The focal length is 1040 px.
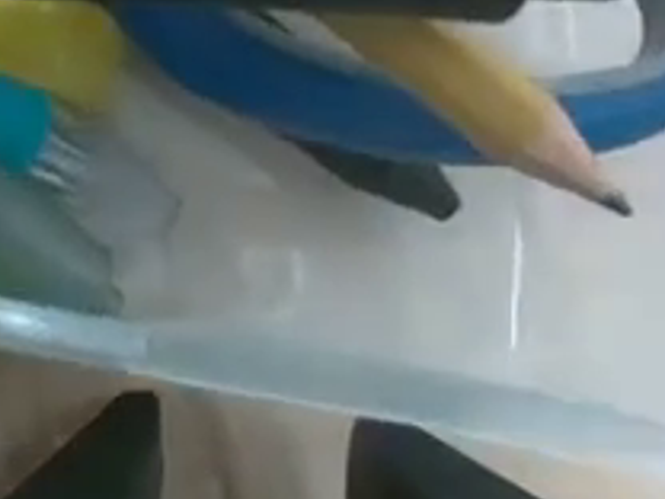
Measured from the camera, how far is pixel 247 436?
0.372 ft

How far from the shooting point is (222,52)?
9.0cm

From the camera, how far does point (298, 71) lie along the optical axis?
0.092 metres

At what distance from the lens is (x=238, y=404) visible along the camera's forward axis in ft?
0.372

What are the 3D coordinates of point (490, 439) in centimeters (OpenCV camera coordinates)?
(1.9, 2.3, 13.1)

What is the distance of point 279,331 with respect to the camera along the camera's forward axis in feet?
0.389

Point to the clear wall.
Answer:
(346, 372)

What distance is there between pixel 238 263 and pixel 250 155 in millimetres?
12

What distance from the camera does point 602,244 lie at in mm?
146

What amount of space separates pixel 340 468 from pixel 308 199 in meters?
0.031

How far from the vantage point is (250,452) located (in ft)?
0.371

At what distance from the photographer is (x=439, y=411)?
5.03 inches

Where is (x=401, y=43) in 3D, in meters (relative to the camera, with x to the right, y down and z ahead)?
(0.005, -0.016, 0.083)
